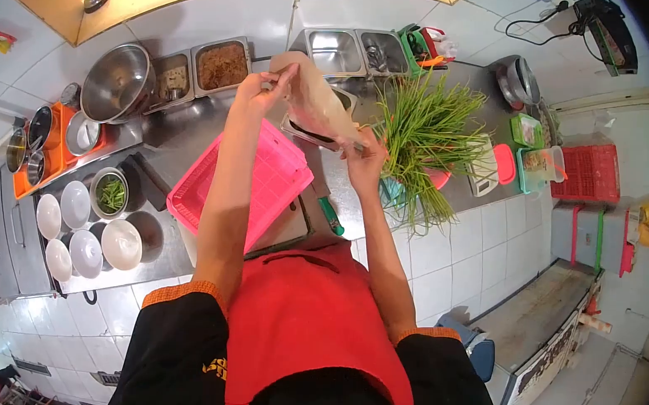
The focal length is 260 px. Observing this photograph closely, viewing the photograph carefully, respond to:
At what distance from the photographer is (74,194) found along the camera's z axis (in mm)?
517

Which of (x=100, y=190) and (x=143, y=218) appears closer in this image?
(x=100, y=190)

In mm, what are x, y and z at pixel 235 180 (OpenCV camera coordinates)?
(-140, -36, 388)

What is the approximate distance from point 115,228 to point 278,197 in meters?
0.504

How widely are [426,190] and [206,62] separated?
690 mm

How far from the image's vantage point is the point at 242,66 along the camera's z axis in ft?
1.984

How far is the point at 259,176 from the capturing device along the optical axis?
0.690 meters

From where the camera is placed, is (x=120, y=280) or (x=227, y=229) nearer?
(x=227, y=229)

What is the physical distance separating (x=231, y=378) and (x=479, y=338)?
1.950 m

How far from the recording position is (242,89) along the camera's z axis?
0.406 m

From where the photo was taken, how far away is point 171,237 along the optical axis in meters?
0.651

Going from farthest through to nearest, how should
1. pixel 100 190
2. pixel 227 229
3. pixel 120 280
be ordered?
1. pixel 120 280
2. pixel 100 190
3. pixel 227 229

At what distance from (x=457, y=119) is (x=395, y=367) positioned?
63.1cm

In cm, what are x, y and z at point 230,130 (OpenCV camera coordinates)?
(-15.2, -12.2, 39.4)

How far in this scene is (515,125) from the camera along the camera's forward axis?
94.1cm

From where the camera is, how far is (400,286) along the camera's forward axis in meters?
0.445

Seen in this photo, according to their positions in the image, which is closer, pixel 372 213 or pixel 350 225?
pixel 372 213

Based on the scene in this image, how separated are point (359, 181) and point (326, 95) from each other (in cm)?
17.2

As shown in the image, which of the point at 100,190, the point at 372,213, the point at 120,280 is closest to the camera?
the point at 372,213

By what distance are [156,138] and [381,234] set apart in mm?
665

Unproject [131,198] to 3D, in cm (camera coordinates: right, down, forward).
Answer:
(-57.4, -2.4, 61.4)

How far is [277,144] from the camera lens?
0.675 meters

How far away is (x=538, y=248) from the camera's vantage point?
2.132 metres
